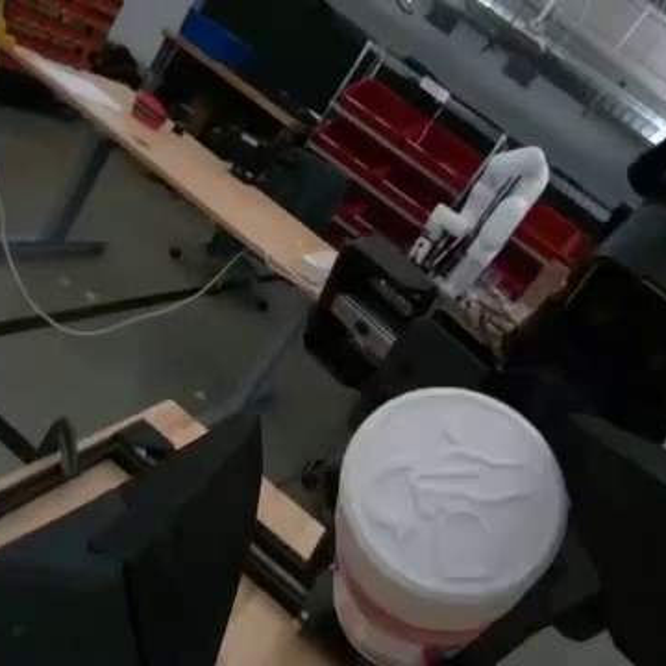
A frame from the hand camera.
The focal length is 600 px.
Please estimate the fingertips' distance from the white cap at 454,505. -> roughly 12 mm
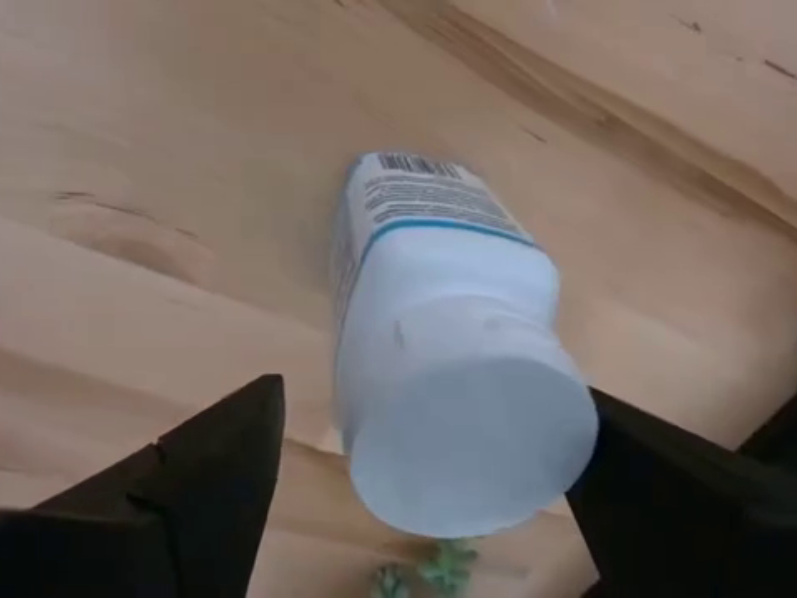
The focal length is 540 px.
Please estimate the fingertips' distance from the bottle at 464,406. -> roughly 35 mm
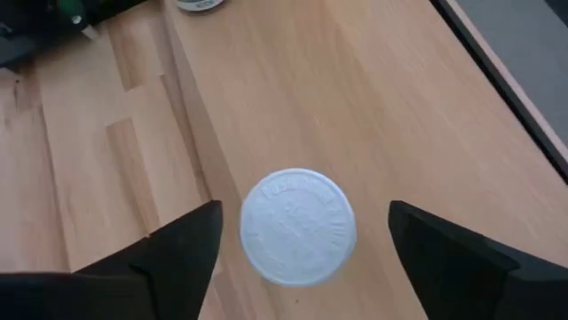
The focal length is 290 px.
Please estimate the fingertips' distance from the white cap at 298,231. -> roughly 9 mm
